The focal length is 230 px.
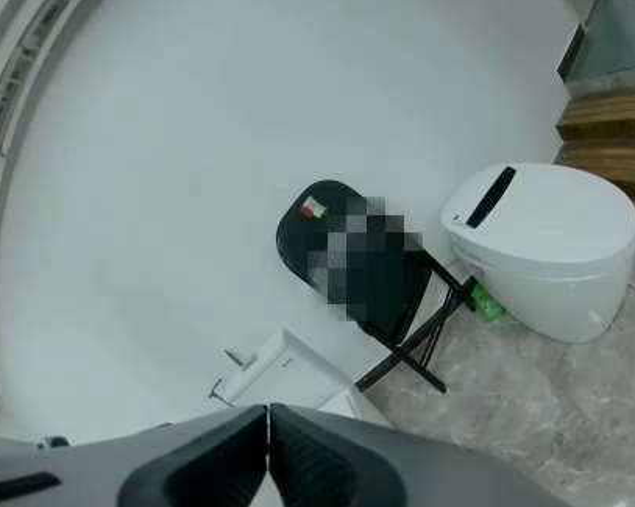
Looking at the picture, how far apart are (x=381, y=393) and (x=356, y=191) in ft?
3.530

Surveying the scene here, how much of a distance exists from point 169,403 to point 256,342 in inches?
30.94

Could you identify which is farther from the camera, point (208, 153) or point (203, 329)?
point (203, 329)

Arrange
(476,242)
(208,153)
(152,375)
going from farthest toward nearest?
1. (152,375)
2. (208,153)
3. (476,242)

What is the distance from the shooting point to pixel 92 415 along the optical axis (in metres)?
1.072

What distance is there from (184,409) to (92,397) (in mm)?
845

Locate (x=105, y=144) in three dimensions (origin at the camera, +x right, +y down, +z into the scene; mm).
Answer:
(-987, -586, 828)

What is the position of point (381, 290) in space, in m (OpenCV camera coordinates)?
(0.264, 0.148, 0.964)

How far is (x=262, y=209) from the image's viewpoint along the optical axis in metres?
1.012

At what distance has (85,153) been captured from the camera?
81.1 cm

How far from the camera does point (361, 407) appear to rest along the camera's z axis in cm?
79.6

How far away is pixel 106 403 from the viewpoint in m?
1.066

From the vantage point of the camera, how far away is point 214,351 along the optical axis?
109.3 centimetres

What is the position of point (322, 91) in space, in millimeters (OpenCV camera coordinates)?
(45, -704, 956)

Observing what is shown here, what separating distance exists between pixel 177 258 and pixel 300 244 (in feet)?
2.009

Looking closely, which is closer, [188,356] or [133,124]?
[133,124]

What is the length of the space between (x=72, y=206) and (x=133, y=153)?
48.2cm

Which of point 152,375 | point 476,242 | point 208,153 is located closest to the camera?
point 476,242

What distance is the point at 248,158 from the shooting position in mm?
964

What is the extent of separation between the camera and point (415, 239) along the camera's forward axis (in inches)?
44.32

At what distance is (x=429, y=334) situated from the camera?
4.109 ft

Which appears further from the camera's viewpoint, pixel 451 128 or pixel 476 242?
pixel 451 128

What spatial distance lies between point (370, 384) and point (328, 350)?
38.1 centimetres
